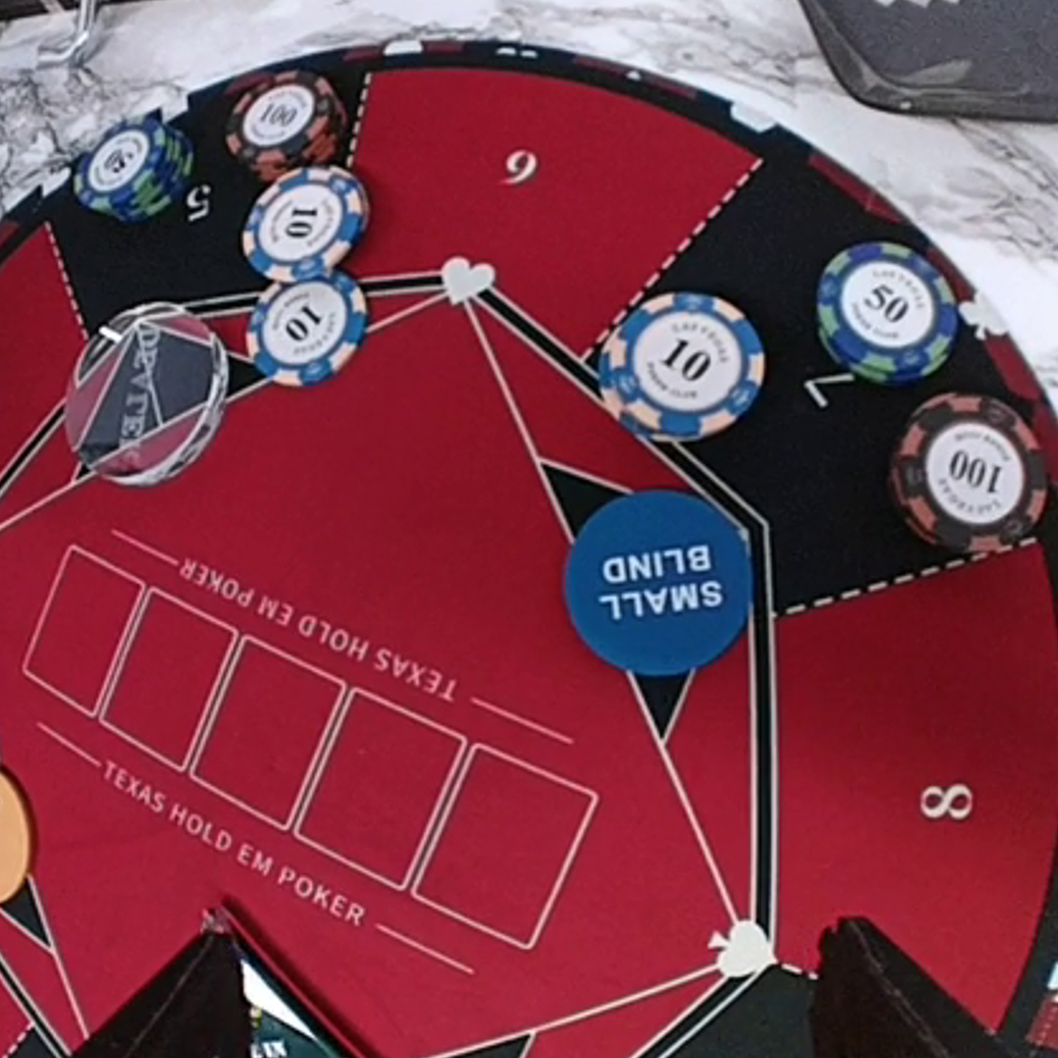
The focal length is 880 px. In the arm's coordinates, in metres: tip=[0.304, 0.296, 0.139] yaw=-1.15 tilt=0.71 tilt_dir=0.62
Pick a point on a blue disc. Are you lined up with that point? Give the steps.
Blue disc: at (658, 579)
Spot straight below the gripper: (614, 851)
Offset right in the picture: about 0.014 m
Offset up in the picture: about 0.070 m
Picture right, in the arm's axes = (cos(yaw), sin(yaw)) = (cos(-1.15), sin(-1.15)) = (0.408, -0.913)
Picture up, in the arm's axes = (-sin(yaw), cos(yaw)) = (0.913, 0.408)
Move = offset right * picture right + offset up * picture up = 0.014 * (0.408, -0.913) + 0.070 * (0.913, 0.408) = (0.070, 0.016) m
Target = tip + move = (0.304, 0.296) + (0.070, 0.016) = (0.374, 0.312) m
Distance to move = sqrt(0.070^2 + 0.016^2) = 0.072 m
Lined up (within 0.02 m)? 0.072 >= 0.02, so no
